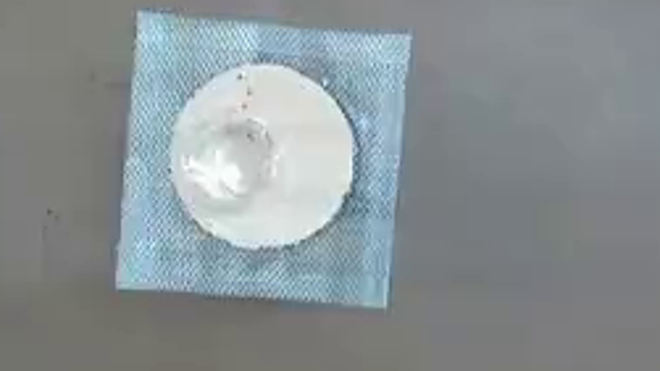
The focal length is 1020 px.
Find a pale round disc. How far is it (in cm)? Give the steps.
Pixel: (261, 148)
Edges: (262, 64), (262, 246)
Span in pixels = 246 - 64 = 182 px
Real span ≈ 8.2 cm
Depth = focal length * real span / span in pixels = 1020 * 8.2 / 182 = 46.0 cm
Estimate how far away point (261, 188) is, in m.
0.460
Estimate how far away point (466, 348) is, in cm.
59.6
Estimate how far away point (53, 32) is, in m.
0.581
